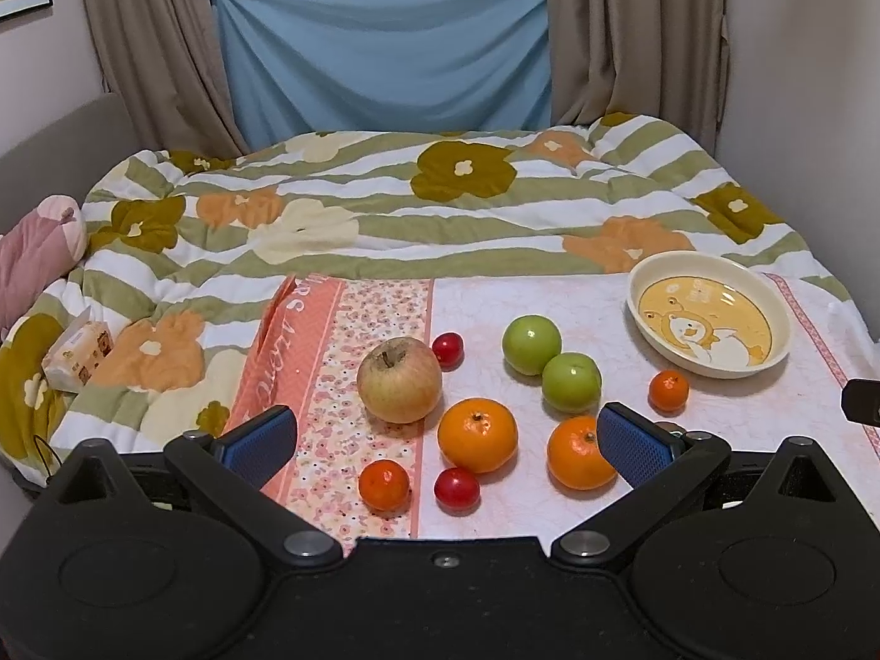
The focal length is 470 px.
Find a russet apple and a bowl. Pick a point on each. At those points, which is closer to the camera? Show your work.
Russet apple: at (400, 383), depth ~ 36.5 cm
Bowl: at (717, 318), depth ~ 46.7 cm
Comparison: 36.5 < 46.7
Closer: russet apple
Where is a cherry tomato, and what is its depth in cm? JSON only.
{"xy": [668, 389], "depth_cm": 37.5}
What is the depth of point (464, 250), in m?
0.93
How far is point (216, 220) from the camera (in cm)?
104.2
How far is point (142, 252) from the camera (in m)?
0.90
